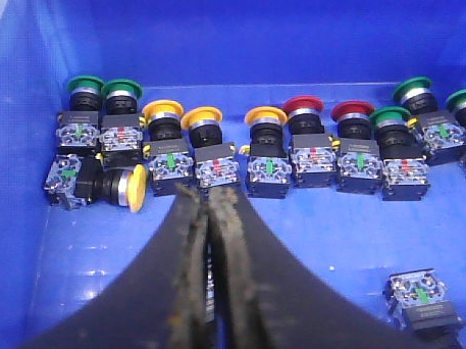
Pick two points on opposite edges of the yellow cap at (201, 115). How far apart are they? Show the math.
Actual span: about 3.6 cm
Opposite edges: (181, 121), (220, 111)
Apparent span = sqrt((220 - 181)^2 + (121 - 111)^2) = 40 px
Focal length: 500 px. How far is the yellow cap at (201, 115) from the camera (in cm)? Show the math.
Distance from the camera = focal length * actual span / apparent span = 500 * 3.6 / 40 = 45.0 cm
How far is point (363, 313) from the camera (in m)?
0.065
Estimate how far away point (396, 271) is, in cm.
38.6
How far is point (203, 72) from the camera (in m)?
0.484
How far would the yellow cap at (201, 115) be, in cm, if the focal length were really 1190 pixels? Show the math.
Distance from the camera = focal length * actual span / apparent span = 1190 * 3.6 / 40 = 107.1 cm
